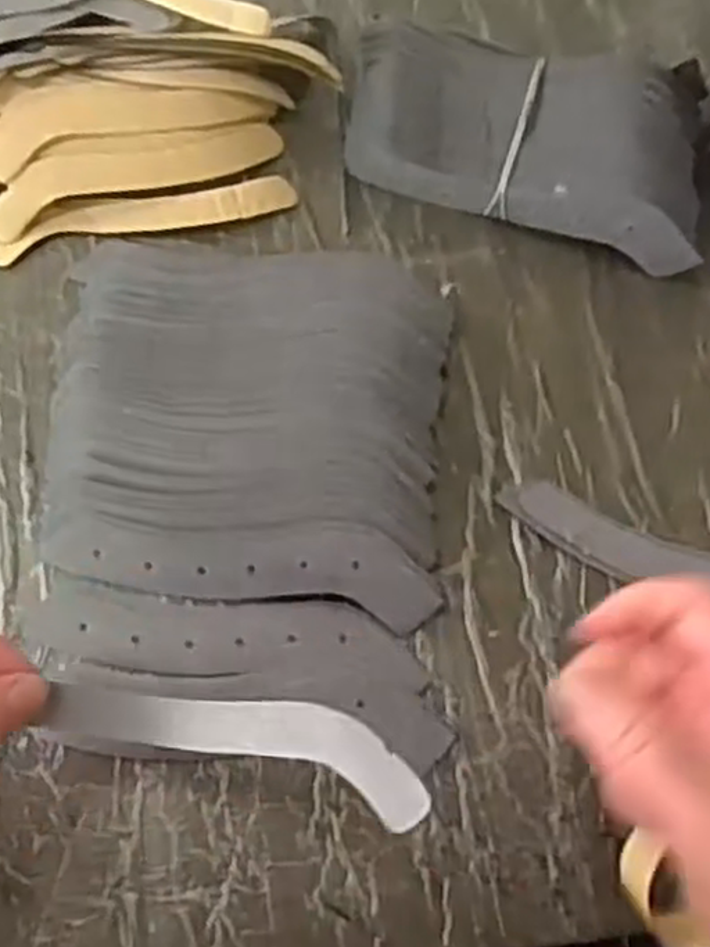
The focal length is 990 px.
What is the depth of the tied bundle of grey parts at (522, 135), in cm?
47.7
